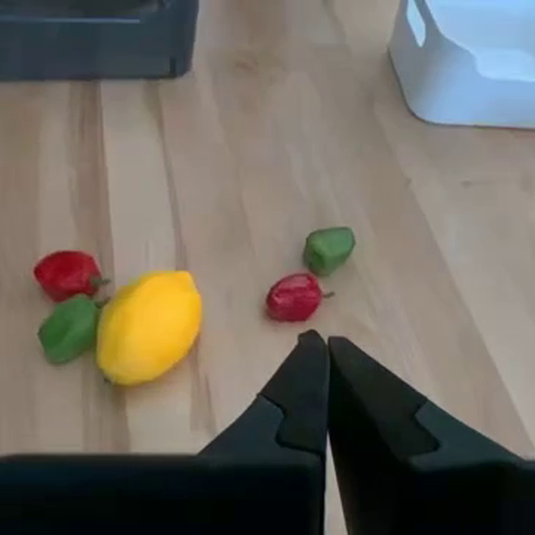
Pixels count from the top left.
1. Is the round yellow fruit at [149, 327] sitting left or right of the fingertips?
left
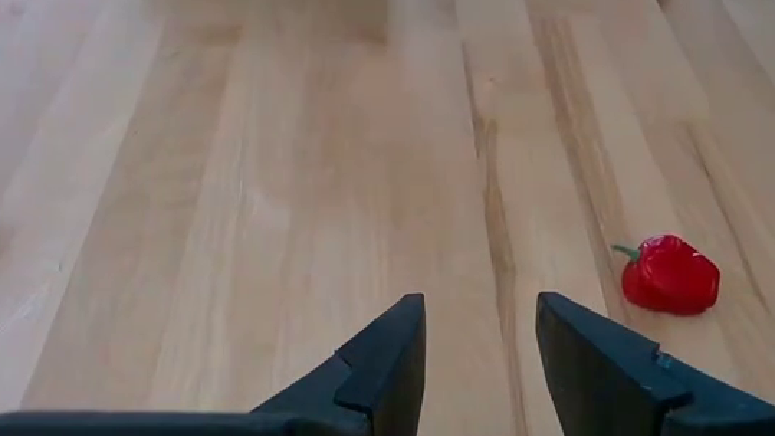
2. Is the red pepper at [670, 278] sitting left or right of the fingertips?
right
